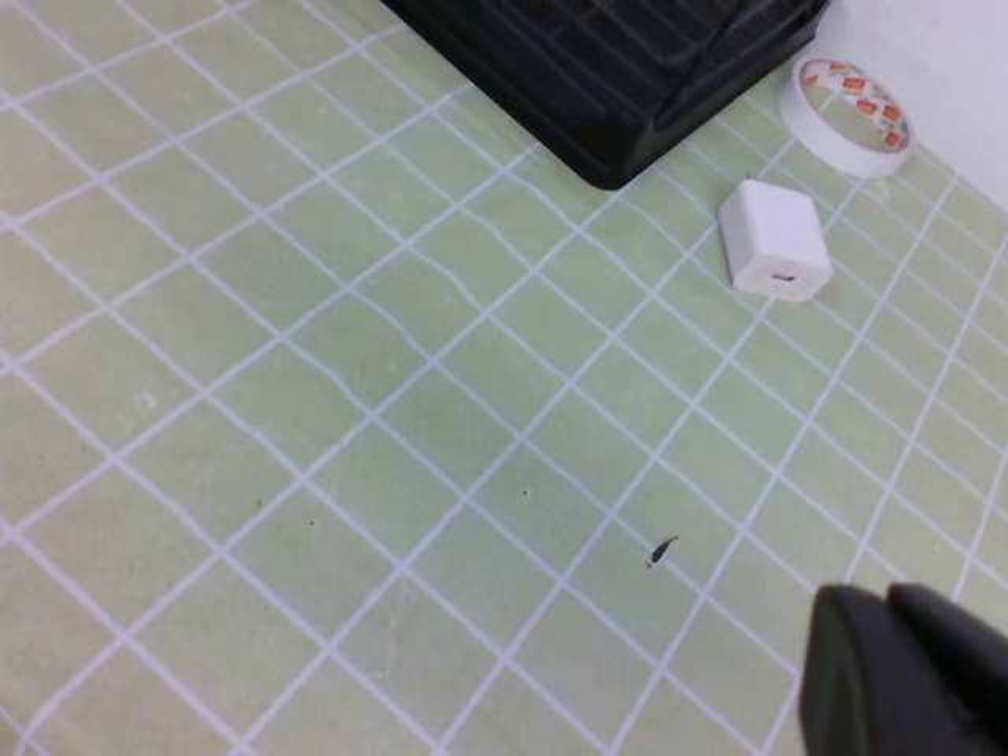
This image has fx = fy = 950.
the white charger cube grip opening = 5.0 centimetres
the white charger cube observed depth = 47.7 centimetres
